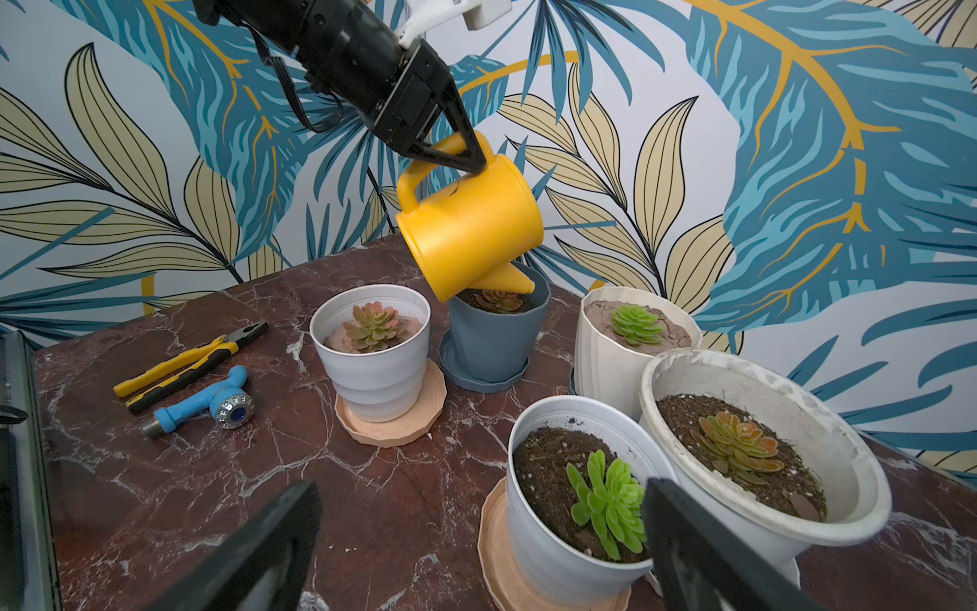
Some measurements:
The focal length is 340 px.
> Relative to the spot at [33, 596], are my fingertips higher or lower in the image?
The fingertips are higher in the image.
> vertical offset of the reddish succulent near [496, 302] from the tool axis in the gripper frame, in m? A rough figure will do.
Move 0.12 m down.
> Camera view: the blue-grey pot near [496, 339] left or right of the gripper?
Should be right.
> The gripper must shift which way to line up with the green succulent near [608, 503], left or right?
The green succulent near [608, 503]? right.
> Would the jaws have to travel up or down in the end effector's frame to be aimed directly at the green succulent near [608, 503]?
Go down.
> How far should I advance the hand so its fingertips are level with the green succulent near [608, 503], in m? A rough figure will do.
Looks like 0.10 m.
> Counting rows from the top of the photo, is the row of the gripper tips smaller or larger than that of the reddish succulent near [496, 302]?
The row number is larger for the gripper tips.
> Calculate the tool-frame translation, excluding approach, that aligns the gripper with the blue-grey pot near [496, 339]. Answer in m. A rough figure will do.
You'd move 0.02 m to the right and 0.14 m down.
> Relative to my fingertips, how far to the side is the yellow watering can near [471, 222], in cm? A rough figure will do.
Looks like 1 cm to the left.
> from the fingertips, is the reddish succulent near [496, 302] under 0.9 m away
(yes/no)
Yes.
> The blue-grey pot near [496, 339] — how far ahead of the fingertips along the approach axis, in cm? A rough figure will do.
About 29 cm.
